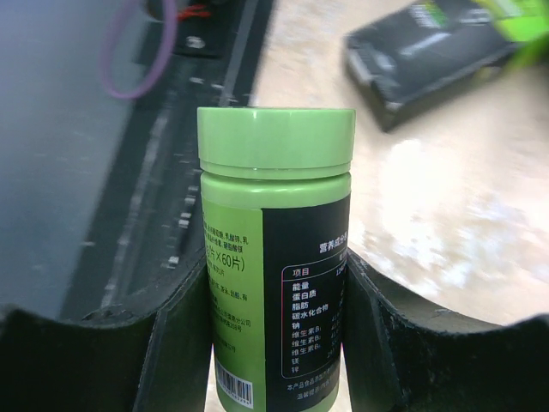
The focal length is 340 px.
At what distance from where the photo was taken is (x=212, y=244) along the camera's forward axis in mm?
104

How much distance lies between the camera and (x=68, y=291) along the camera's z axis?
0.361 m

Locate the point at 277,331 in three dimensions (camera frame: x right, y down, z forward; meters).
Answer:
(-0.001, 0.036, 0.101)

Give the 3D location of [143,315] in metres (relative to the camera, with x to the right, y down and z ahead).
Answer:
(-0.029, 0.022, 0.071)

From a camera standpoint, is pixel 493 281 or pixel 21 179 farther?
pixel 21 179

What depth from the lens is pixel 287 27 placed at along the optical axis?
1.389 feet

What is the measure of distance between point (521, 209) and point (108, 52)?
52.4 centimetres

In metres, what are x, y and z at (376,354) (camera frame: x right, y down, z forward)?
(0.024, 0.037, 0.086)

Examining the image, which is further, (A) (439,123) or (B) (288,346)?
(A) (439,123)

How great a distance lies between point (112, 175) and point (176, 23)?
0.217m

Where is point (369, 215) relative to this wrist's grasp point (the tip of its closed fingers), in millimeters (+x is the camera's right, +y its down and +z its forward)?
(91, -13, 195)

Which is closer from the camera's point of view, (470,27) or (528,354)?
(528,354)

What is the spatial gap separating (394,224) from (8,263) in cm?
42.9

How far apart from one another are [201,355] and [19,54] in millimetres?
559

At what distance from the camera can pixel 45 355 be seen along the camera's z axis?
0.138ft

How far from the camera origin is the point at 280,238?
93 mm

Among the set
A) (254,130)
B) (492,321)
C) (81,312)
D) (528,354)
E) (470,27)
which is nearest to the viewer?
(528,354)

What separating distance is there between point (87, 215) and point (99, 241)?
1.40 inches

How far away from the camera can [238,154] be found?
89 millimetres

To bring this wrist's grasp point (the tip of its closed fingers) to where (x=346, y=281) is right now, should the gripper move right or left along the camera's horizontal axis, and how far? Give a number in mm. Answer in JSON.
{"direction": "right", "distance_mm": 24}

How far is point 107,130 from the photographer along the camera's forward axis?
0.411m

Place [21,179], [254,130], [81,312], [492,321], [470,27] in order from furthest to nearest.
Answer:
[21,179], [81,312], [470,27], [492,321], [254,130]

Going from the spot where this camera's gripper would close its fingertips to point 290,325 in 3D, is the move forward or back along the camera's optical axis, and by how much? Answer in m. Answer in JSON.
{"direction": "back", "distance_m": 0.048}

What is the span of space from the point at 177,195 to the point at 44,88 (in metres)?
0.255

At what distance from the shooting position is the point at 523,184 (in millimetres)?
331

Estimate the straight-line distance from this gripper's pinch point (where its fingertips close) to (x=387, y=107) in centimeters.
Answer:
23.3

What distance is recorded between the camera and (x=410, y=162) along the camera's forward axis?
0.353 metres
